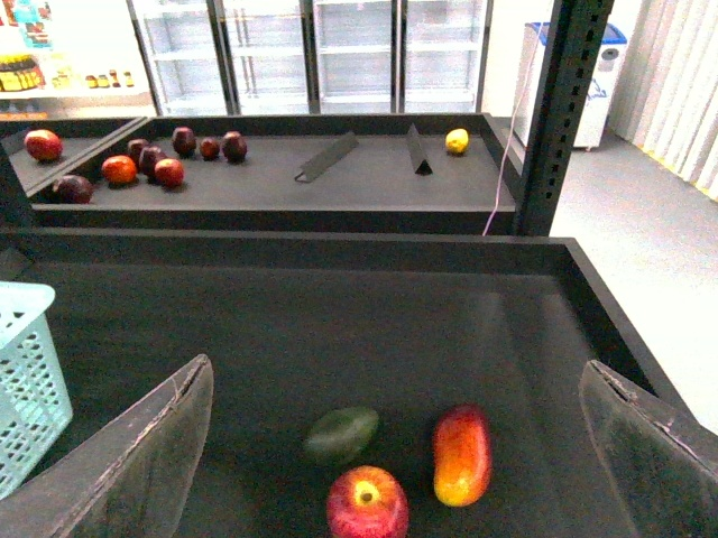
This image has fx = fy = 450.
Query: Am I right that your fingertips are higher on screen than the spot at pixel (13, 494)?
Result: yes
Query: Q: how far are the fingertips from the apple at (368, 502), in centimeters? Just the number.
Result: 38
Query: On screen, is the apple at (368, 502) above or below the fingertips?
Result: below
